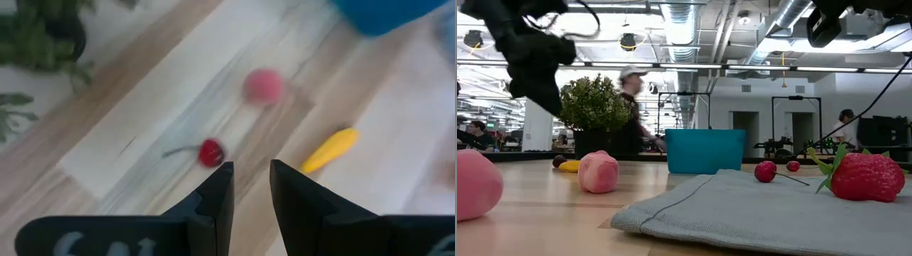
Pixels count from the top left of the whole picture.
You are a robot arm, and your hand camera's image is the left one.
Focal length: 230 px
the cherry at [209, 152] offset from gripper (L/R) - 27 millimetres left
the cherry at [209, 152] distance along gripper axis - 80 millimetres
